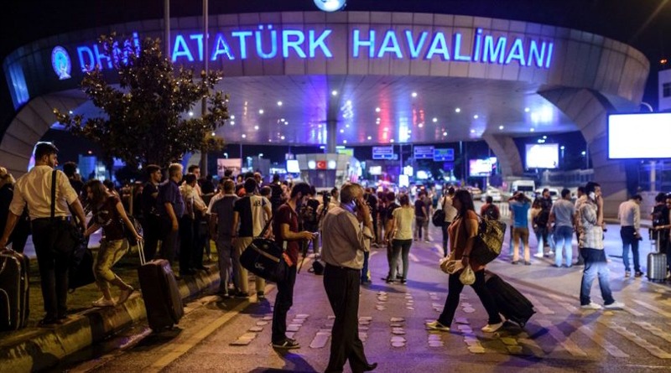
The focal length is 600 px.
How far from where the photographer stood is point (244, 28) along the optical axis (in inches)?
1049

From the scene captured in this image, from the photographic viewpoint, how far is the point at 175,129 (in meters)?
12.6

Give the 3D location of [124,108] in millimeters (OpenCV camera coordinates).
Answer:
(-4241, -1568, 12062)

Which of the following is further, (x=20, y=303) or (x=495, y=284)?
(x=495, y=284)

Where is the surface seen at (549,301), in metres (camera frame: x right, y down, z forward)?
(3.54, 1.90, 9.91)

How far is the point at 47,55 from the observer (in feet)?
104

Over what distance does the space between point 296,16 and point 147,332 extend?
20.8 m

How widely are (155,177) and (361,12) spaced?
18276mm

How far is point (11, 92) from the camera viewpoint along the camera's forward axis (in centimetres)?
3728

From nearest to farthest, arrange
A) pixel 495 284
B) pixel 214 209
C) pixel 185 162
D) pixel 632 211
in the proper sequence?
pixel 495 284, pixel 214 209, pixel 632 211, pixel 185 162

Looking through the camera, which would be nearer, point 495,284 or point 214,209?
point 495,284

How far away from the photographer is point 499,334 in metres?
7.32

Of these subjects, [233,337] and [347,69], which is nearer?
[233,337]

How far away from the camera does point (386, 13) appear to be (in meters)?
25.8

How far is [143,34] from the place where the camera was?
28.1 metres

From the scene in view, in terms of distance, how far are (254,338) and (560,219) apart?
380 inches

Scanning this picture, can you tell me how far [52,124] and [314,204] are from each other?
100ft

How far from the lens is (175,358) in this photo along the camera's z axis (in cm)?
607

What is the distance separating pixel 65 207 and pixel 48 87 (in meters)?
30.1

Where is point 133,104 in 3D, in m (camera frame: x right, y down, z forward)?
(-4.03, -1.64, 11.99)

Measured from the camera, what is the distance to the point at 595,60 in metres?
31.3

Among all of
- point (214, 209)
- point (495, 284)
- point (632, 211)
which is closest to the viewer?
point (495, 284)

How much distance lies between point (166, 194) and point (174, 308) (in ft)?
8.87
